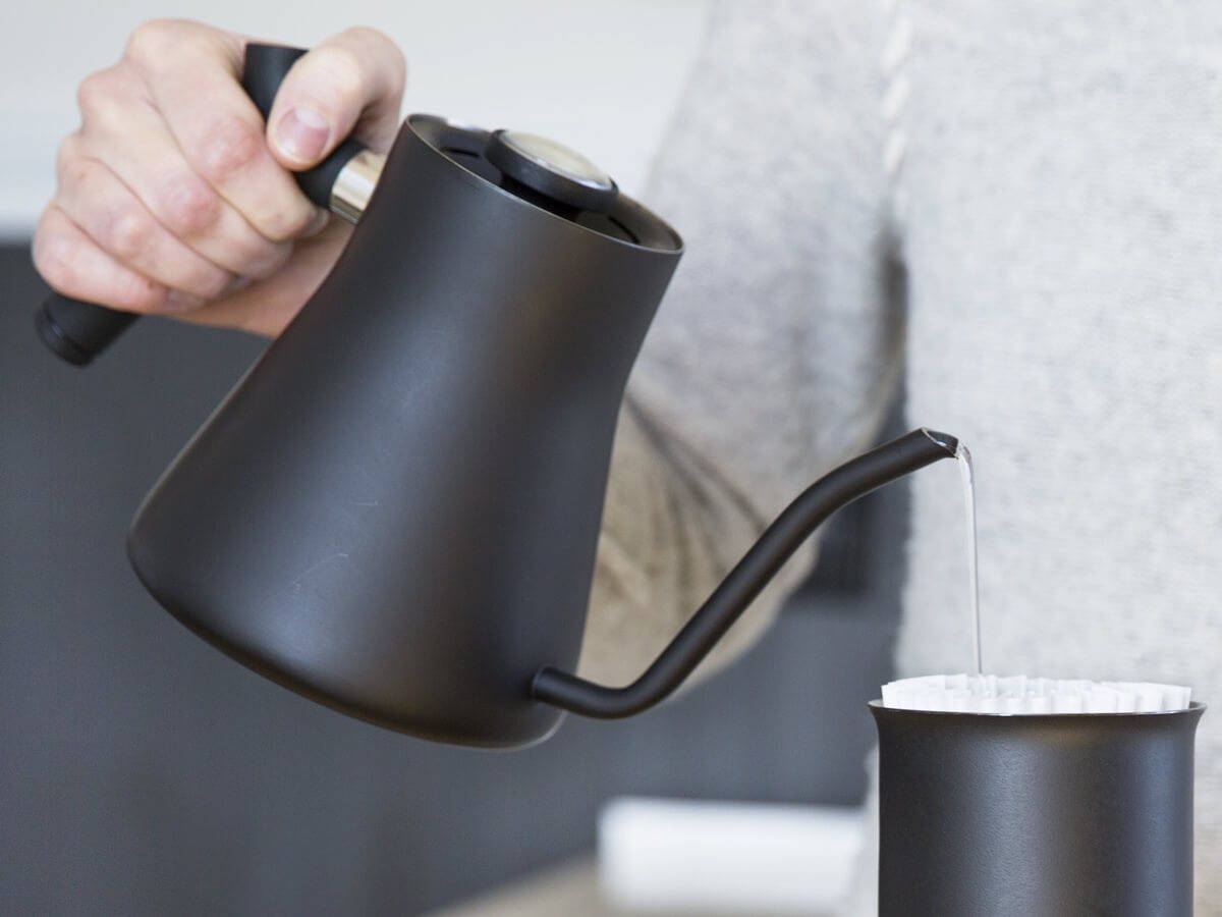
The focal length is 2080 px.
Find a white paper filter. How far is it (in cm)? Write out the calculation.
Position in the image: (1032, 693)
Opposite edges: (882, 693), (1190, 696)
Size in pixels = sqrt((1190 - 882)^2 + (696 - 693)^2) = 308 px
Actual size ≈ 7.3 cm
Distance from the camera = focal length * actual size / size in pixels = 2080 * 7.3 / 308 = 49.3 cm
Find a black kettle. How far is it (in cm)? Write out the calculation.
Position in the image: (442, 448)
Opposite edges: (318, 698), (589, 163)
Size in pixels = sqrt((589 - 318)^2 + (698 - 163)^2) = 600 px
Actual size ≈ 16.6 cm
Distance from the camera = focal length * actual size / size in pixels = 2080 * 16.6 / 600 = 57.5 cm
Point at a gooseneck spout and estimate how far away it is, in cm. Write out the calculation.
Position in the image: (744, 579)
Opposite edges: (572, 710), (935, 432)
Size in pixels = sqrt((935 - 572)^2 + (710 - 432)^2) = 457 px
Actual size ≈ 11.8 cm
Distance from the camera = focal length * actual size / size in pixels = 2080 * 11.8 / 457 = 53.7 cm
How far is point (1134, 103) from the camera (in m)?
0.782
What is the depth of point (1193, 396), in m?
0.748
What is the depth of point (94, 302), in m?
0.740
